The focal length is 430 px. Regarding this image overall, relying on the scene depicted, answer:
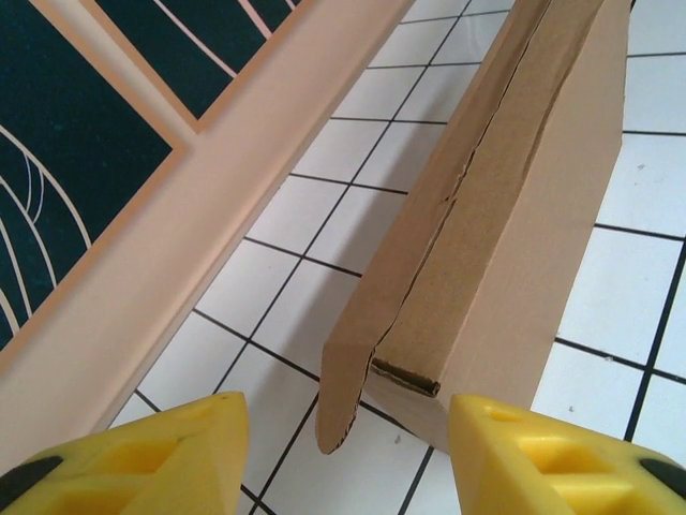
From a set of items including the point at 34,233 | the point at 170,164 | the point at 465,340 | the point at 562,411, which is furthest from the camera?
the point at 170,164

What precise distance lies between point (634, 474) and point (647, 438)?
0.771 feet

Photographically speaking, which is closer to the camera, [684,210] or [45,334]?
[684,210]

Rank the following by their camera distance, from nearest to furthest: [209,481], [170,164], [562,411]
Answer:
[209,481], [562,411], [170,164]

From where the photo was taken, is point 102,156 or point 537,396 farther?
point 102,156

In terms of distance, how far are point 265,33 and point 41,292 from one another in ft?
1.22

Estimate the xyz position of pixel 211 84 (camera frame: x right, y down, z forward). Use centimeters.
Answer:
(-14.3, -19.5, 46.8)

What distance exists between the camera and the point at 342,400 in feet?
0.52

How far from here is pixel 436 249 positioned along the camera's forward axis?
176 mm

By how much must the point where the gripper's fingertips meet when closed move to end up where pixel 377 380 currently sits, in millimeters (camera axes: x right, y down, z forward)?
(13, 13, 73)

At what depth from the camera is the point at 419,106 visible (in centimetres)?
49.4

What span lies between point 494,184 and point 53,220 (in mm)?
385

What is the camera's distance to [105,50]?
1.256 ft

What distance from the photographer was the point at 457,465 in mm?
89

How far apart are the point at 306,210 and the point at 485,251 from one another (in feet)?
1.08

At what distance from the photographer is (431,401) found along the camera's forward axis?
15.6 centimetres

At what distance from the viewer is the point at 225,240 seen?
51.1 cm

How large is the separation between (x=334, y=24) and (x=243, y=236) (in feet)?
1.07

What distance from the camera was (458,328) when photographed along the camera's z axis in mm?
154

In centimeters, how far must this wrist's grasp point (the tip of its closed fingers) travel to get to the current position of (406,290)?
8.5

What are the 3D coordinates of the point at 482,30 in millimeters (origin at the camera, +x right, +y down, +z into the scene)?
(176, -285, 523)

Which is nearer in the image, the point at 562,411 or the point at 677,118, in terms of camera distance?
the point at 562,411

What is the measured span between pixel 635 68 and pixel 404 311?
0.39 m

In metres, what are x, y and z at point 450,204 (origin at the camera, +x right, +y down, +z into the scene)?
(0.048, -0.024, 0.186)

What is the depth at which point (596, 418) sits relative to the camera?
0.836 feet

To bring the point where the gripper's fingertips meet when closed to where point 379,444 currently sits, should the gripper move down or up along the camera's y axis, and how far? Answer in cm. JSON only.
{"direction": "down", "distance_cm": 9.8}

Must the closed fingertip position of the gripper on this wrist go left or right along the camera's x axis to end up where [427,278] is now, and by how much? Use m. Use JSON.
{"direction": "right", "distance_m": 0.033}
